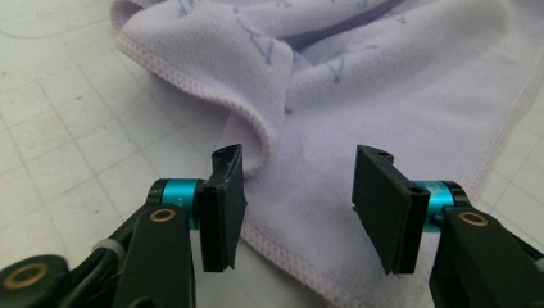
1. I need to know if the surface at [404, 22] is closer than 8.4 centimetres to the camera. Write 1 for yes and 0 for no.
0
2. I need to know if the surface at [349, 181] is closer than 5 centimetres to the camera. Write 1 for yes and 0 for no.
0
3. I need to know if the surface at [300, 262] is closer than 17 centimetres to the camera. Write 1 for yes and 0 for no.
1
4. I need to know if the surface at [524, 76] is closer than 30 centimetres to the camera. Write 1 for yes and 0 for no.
1
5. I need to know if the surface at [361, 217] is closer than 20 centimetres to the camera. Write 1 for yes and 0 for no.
1
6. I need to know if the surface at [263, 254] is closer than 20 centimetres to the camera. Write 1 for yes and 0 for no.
1
